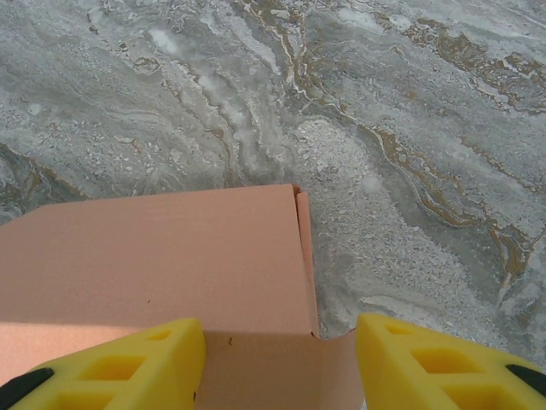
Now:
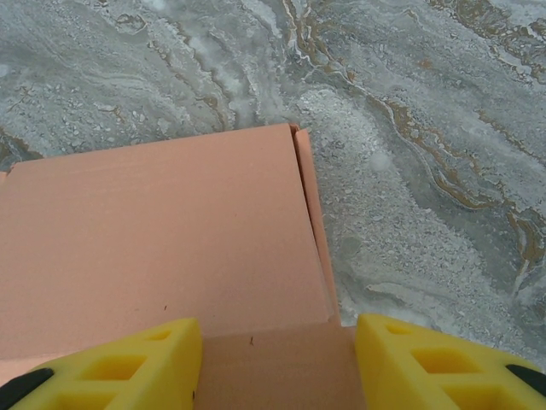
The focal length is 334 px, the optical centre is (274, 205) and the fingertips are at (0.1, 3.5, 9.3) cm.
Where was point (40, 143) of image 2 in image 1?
[67, 172]
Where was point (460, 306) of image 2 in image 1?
[447, 316]
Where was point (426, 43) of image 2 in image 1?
[412, 76]
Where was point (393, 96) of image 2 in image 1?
[382, 124]
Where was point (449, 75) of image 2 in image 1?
[432, 105]
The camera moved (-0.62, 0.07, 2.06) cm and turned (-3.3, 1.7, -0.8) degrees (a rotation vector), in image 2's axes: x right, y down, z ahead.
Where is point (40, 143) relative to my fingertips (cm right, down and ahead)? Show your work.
Same point in image 1: (67, 172)
Lens distortion: small
Corrected for the turn = (67, 172) rotated by (3.3, -1.7, 0.8) degrees = (52, 149)
Parallax in x = 52 - 40 = 12 px
Pixels from centre = 52 - 274 = -222 px
Depth = (focal length * move right - pixels from centre * move ahead) / parallax = (334 * (-0.62) - (-222) * 2.06) / 12 = (-207.08 - (-457.32)) / 12 = 250.24 / 12 = 20.9 cm
Right of the camera = (x - centre x) * depth / focal length = (40 - 274) * 20.9 / 334 = -14.6 cm
Down from the camera = (y - centre y) * depth / focal length = (143 - 205) * 20.9 / 334 = -3.9 cm
Offset = (right, down, depth) - fingertips = (-14.6, -3.9, 20.9) - (0.1, 3.5, 9.3) = (-14.7, -7.4, 11.6) cm
If I closed now, would that point be between the fingertips? no
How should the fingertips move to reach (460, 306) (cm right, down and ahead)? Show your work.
Same point in image 1: (447, 316)
Lens distortion: small
Corrected for the turn = (447, 316) rotated by (3.3, -1.7, 0.8) degrees = (430, 296)
Parallax in x = 430 - 460 = -30 px
Pixels from centre = 430 - 274 = 156 px
Depth = (focal length * move right - pixels from centre * move ahead) / parallax = (334 * (-0.62) - 156 * 2.06) / (-30) = (-207.08 - 321.36) / (-30) = -528.44 / (-30) = 17.6 cm
Right of the camera = (x - centre x) * depth / focal length = (460 - 274) * 17.6 / 334 = 9.8 cm
Down from the camera = (y - centre y) * depth / focal length = (306 - 205) * 17.6 / 334 = 5.3 cm
Offset = (right, down, depth) - fingertips = (9.8, 5.3, 17.6) - (0.1, 3.5, 9.3) = (9.7, 1.8, 8.3) cm
If I closed now, would that point be between the fingertips? no
